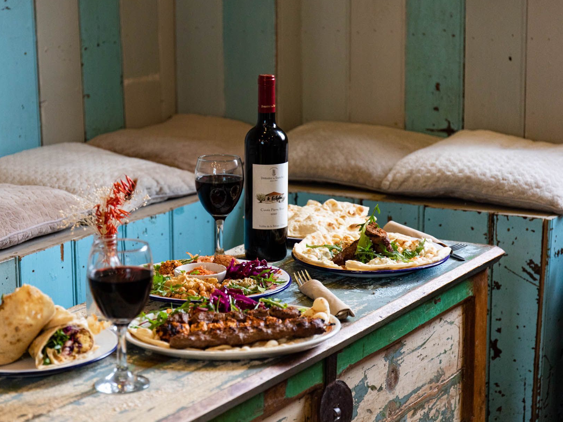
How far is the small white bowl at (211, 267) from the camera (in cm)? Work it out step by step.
Opposite edges: (176, 267), (226, 274)
Real size ≈ 8.1 cm
Size in the image = √((226 − 176)² + (274 − 267)²) = 50 px
Focal length ≈ 1620 px
Depth = focal length × real size / size in the image = 1620 × 8.1 / 50 = 262.4 cm
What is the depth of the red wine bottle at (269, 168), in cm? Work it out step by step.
Opposite edges: (266, 74), (265, 259)
Real size ≈ 30.5 cm
Size in the image = √((266 − 265)² + (259 − 74)²) = 185 px
Depth = focal length × real size / size in the image = 1620 × 30.5 / 185 = 267.1 cm
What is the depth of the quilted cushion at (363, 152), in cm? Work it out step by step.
Opposite edges: (290, 131), (424, 147)
Real size ≈ 30.8 cm
Size in the image = √((424 − 290)² + (147 − 131)²) = 135 px
Depth = focal length × real size / size in the image = 1620 × 30.8 / 135 = 369.6 cm
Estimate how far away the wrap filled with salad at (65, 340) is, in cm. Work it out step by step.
Opposite edges: (72, 314), (37, 368)
Real size ≈ 9.3 cm
Size in the image = √((72 − 37)² + (368 − 314)²) = 64 px
Depth = focal length × real size / size in the image = 1620 × 9.3 / 64 = 235.4 cm
